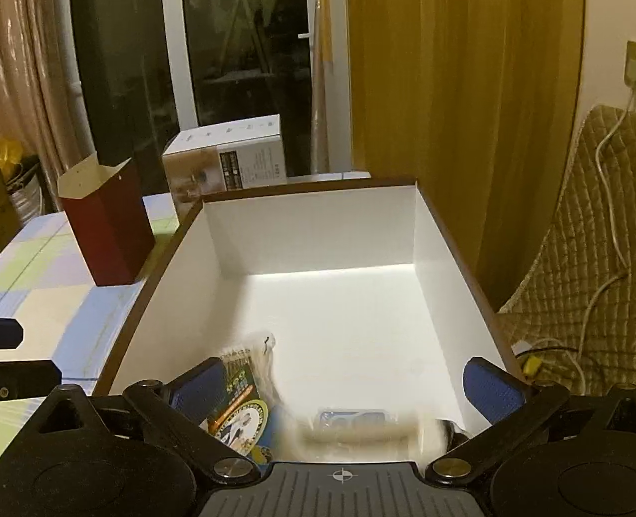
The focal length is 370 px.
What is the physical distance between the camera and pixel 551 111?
634 mm

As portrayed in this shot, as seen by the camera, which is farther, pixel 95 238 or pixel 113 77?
pixel 113 77

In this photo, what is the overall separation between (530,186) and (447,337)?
60.8cm

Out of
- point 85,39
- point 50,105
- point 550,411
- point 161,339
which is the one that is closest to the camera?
point 550,411

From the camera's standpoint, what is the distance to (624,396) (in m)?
0.064

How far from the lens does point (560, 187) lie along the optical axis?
73.7cm

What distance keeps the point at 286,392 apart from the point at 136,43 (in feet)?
6.063

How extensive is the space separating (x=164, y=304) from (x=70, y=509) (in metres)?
0.270

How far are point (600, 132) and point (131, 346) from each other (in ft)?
2.472

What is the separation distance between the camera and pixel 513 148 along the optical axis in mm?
686

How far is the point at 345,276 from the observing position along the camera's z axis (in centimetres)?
44.2

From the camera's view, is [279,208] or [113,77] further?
[113,77]

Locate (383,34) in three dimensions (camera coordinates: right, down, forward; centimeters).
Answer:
(10.8, -39.2, 55.9)

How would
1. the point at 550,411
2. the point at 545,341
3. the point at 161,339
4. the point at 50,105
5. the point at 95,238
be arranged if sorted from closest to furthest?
the point at 550,411
the point at 161,339
the point at 95,238
the point at 545,341
the point at 50,105

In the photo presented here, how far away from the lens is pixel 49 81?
1199 millimetres

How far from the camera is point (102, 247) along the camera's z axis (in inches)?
17.18

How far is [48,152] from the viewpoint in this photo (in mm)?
1324

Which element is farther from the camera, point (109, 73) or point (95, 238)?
point (109, 73)

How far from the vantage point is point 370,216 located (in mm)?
413

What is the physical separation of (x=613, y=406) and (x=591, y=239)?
66.4 centimetres

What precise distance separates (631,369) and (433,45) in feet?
2.140

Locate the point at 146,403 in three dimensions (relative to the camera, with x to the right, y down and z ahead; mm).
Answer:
(-41, 34, 77)

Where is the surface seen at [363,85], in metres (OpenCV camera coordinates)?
(0.078, -0.309, 0.614)
